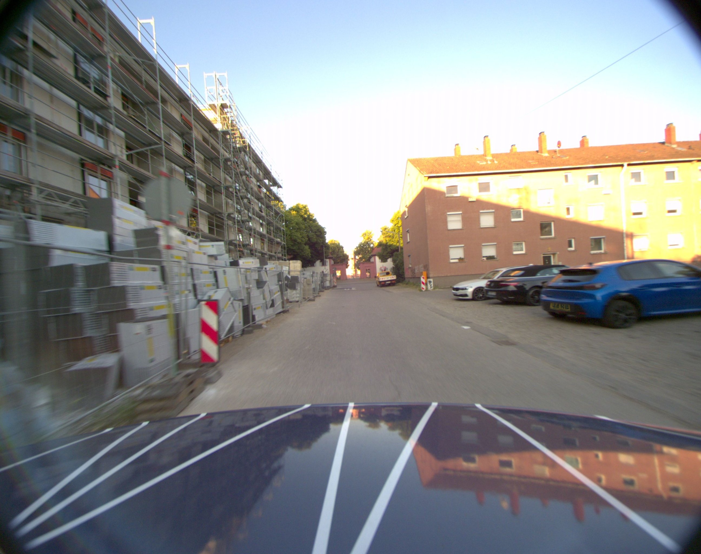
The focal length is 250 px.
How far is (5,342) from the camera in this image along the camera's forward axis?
3.95 metres

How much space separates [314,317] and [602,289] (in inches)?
342

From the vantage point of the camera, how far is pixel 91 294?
4015 millimetres

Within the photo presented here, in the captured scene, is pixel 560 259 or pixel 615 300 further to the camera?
pixel 560 259

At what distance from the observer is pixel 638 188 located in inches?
808

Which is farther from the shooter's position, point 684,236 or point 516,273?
point 684,236

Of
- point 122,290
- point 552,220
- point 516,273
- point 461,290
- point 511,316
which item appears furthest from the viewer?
point 552,220

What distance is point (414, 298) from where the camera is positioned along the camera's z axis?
1595 centimetres

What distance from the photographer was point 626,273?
18.2 feet

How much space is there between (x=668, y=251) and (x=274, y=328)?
105 feet

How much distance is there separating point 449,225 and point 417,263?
485 centimetres

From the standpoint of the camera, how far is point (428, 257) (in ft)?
67.6

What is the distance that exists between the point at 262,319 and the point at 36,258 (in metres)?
5.51

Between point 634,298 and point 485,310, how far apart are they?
462 centimetres

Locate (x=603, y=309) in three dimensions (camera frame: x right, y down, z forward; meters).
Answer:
(5.35, 0.64, 5.23)

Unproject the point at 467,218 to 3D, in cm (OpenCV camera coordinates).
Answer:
(958, -509, 2045)

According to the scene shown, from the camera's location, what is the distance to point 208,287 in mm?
6915

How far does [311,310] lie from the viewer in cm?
1243

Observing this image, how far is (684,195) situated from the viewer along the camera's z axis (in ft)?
67.4

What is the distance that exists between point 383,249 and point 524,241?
35.5 meters

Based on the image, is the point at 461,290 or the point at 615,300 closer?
the point at 615,300

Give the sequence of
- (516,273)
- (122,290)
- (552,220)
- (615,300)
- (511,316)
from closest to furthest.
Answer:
1. (122,290)
2. (615,300)
3. (511,316)
4. (516,273)
5. (552,220)

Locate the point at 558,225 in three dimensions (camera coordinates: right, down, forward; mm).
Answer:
(17196, -4529, 20532)
